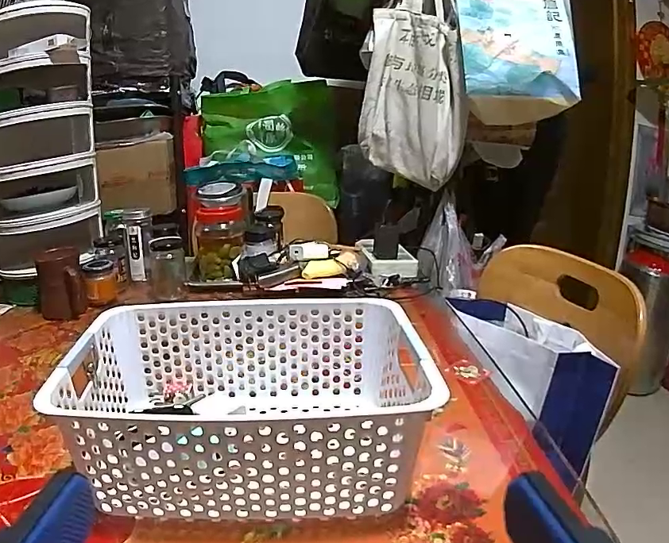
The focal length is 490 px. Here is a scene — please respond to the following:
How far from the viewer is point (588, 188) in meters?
2.145

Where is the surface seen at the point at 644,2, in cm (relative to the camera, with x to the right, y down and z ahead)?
(151.4, -135.5, 175.8)

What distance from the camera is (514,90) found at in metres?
0.917

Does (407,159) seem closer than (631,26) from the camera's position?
Yes

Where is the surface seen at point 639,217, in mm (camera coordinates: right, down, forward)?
(1538, -318, 2113)

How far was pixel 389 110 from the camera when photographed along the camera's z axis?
107.1cm

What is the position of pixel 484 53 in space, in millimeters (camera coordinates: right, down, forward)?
(314, -459, 915)

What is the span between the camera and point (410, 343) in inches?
16.65

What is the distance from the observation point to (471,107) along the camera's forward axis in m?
1.005

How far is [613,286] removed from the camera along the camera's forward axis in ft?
2.393

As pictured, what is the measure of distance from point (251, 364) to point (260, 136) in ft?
3.205

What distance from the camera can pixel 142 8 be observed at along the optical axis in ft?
3.800

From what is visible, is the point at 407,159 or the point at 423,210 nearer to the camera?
the point at 407,159

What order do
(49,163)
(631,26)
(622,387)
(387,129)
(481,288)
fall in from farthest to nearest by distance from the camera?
(631,26) → (387,129) → (481,288) → (49,163) → (622,387)

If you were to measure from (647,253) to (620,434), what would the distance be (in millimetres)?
848

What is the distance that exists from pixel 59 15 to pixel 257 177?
755 millimetres

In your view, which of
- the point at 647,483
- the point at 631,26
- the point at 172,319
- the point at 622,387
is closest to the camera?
the point at 172,319

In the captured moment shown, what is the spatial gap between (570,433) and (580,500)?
1.233 ft

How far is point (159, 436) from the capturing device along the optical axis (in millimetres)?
306

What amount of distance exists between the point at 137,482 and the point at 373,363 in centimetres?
28.2

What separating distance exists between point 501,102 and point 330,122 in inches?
24.38

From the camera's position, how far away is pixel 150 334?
499mm

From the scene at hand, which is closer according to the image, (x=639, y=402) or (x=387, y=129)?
(x=387, y=129)
